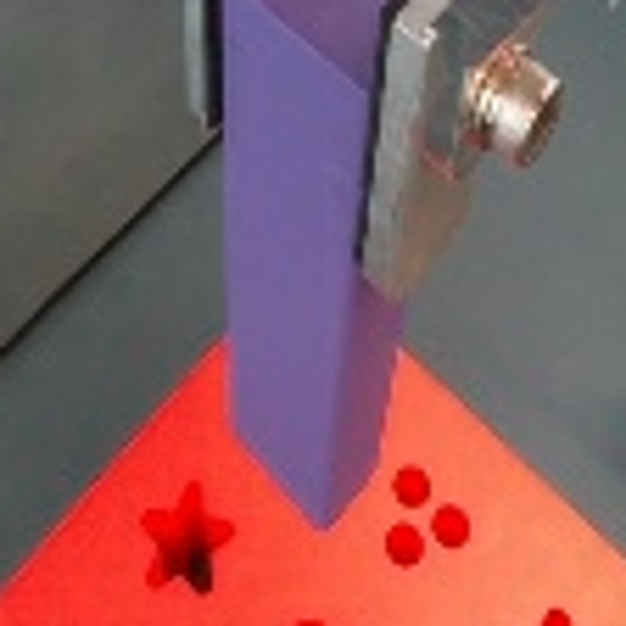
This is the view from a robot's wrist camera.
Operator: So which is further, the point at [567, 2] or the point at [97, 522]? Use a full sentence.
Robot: When the point at [567, 2] and the point at [97, 522] are compared by camera distance, the farther is the point at [567, 2].
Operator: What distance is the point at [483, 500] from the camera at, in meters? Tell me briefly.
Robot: The point at [483, 500] sits 0.360 meters from the camera.
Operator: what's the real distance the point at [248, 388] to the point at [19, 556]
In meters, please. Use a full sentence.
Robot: In the real scene, the point at [248, 388] and the point at [19, 556] are separated by 0.244 meters, point to point.
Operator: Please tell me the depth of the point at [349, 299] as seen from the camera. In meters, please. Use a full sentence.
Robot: The z-distance from the camera to the point at [349, 299] is 0.152 meters.
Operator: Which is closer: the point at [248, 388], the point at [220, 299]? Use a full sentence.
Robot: Looking at the point at [248, 388] and the point at [220, 299], what sits nearer the lens is the point at [248, 388].
